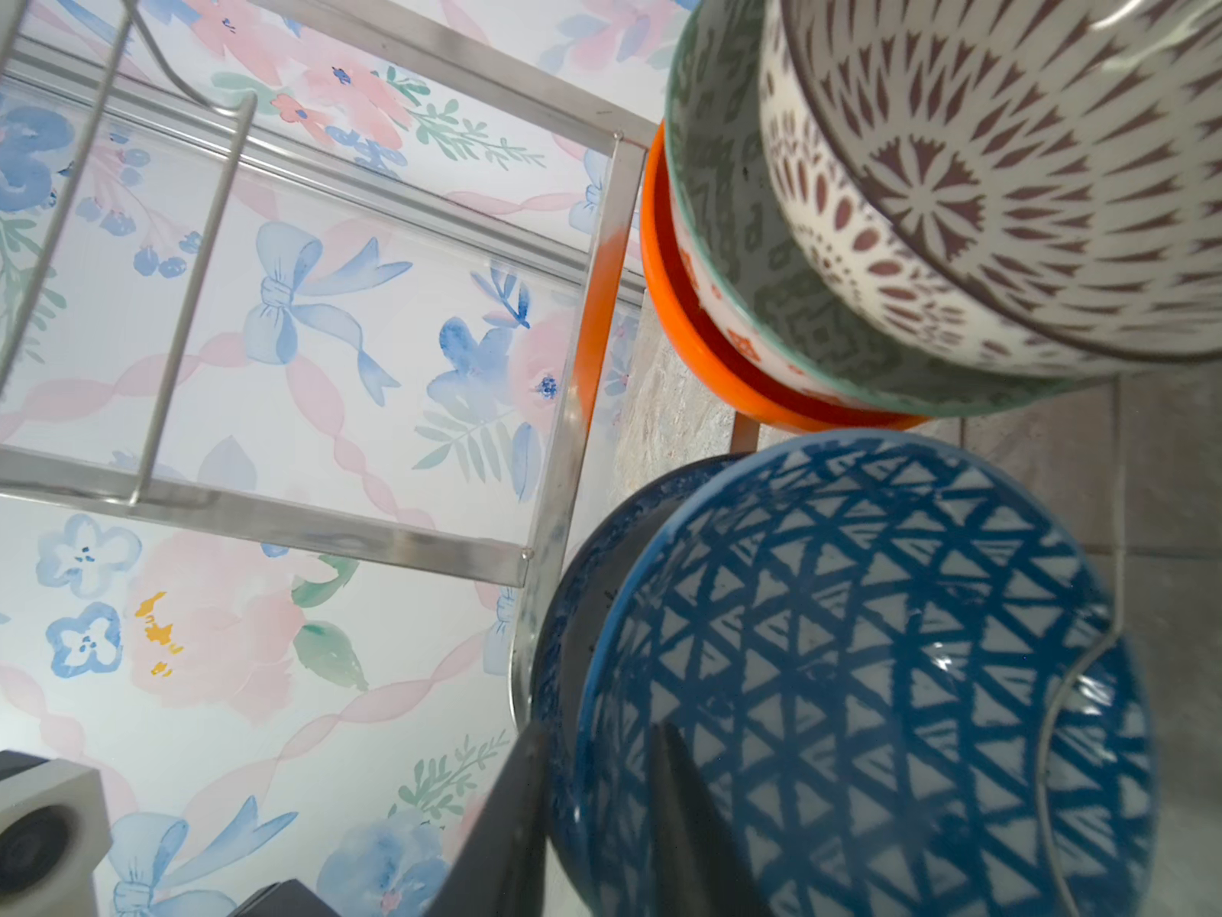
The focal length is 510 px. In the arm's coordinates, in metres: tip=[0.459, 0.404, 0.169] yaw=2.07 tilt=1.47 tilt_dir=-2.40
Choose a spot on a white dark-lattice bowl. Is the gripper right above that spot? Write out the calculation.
White dark-lattice bowl: at (1054, 182)
Where the gripper would land: (953, 808)
Offset right in the picture ≈ 0.102 m
Offset up in the picture ≈ 0.093 m
Picture right, in the arm's axes = (cos(yaw), sin(yaw)) = (cos(2.07), sin(2.07)) = (-0.479, 0.878)
Picture up, in the arm's axes = (-sin(yaw), cos(yaw)) = (-0.878, -0.479)
Move = offset right * picture right + offset up * picture up = 0.102 * (-0.479, 0.878) + 0.093 * (-0.878, -0.479) = (-0.131, 0.045) m
New position = tip + move = (0.459, 0.404) + (-0.131, 0.045) = (0.328, 0.449) m
Length of the move = sqrt((-0.131)^2 + 0.045^2) = 0.139 m
Lined up (within 0.02 m)? 0.139 >= 0.02, so no
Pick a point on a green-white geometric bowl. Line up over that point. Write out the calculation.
Green-white geometric bowl: at (729, 238)
Where the gripper would land: (953, 808)
Offset right in the picture ≈ 0.068 m, ignoring height (the point only appears left of the landing spot because of the viewpoint)
Offset up in the picture ≈ 0.074 m
Picture right, in the arm's axes = (cos(yaw), sin(yaw)) = (cos(2.07), sin(2.07)) = (-0.479, 0.878)
Picture up, in the arm's axes = (-sin(yaw), cos(yaw)) = (-0.878, -0.479)
Move = offset right * picture right + offset up * picture up = 0.068 * (-0.479, 0.878) + 0.074 * (-0.878, -0.479) = (-0.098, 0.024) m
New position = tip + move = (0.459, 0.404) + (-0.098, 0.024) = (0.361, 0.428) m
Length of the move = sqrt((-0.098)^2 + 0.024^2) = 0.101 m
Lined up to begin with (within 0.02 m)? 0.101 >= 0.02, so no
